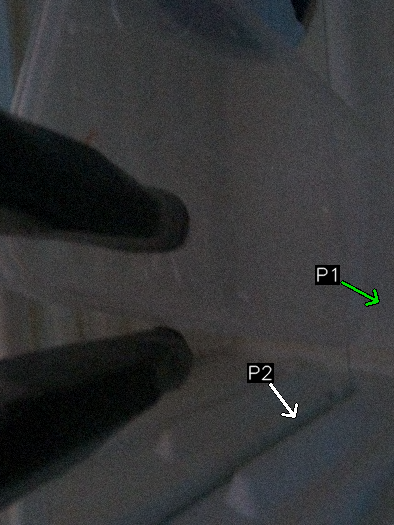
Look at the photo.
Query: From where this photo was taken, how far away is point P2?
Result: Around 22.9 cm.
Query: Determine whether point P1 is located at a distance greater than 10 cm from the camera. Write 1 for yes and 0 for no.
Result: 1
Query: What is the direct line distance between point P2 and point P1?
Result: Around 10.6 cm.
